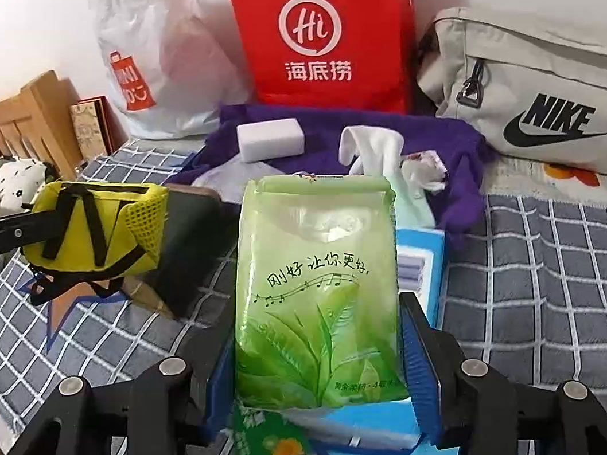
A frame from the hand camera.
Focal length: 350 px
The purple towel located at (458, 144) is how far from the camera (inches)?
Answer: 15.1 inches
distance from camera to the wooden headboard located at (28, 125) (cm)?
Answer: 85.4 centimetres
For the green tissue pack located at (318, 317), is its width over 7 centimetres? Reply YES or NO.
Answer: NO
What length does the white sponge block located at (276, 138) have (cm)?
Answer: 8.1 centimetres
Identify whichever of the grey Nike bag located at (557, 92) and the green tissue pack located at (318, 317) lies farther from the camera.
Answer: the grey Nike bag
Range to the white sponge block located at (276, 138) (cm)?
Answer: 42.7 centimetres
